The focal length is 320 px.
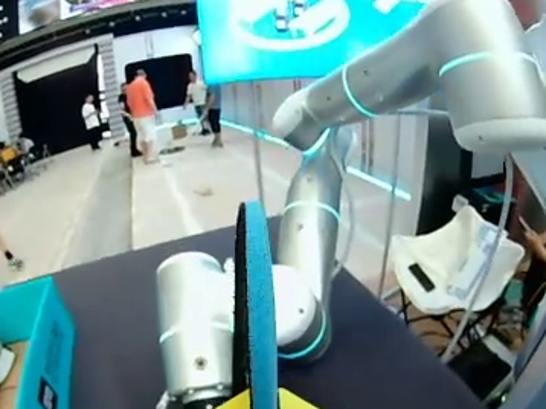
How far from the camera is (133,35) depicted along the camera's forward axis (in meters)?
5.989

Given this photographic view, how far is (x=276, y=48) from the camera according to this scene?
50.12 inches

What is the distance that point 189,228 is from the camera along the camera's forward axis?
9.185 feet

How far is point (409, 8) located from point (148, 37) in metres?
6.693

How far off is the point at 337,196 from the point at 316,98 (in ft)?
0.565

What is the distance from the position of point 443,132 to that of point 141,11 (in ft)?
21.812

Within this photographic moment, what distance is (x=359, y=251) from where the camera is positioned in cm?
226.7

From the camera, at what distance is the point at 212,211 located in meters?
3.133

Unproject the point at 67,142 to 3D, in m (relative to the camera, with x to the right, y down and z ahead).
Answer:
(-4.405, -1.558, 5.965)

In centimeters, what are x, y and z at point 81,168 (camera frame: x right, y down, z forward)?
(-359.1, -83.4, 536.1)

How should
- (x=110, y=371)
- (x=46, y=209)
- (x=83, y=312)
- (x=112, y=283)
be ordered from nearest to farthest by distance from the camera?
(x=110, y=371), (x=83, y=312), (x=112, y=283), (x=46, y=209)

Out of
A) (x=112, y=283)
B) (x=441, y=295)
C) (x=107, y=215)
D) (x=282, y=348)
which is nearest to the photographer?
(x=282, y=348)

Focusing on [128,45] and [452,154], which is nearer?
[452,154]

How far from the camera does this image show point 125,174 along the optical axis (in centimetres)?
477.3

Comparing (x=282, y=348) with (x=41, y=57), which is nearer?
(x=282, y=348)

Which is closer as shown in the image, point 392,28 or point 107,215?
point 392,28

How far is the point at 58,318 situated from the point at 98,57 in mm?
7145

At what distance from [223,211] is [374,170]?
74.68 inches

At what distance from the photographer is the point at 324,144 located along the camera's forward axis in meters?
0.595

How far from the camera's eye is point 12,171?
199.82 inches

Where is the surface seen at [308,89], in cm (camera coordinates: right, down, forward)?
(6.2, -20.4, 54.1)

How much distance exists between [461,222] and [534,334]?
2.976 ft

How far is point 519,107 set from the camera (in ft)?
0.798
